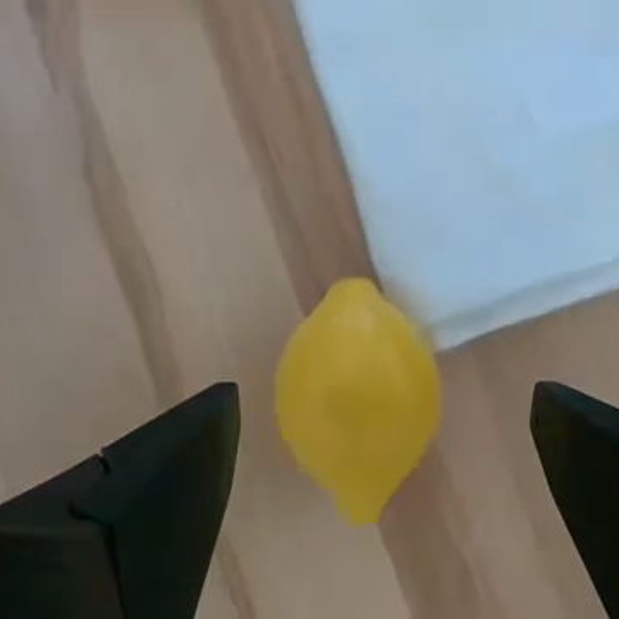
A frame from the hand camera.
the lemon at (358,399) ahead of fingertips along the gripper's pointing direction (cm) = 3
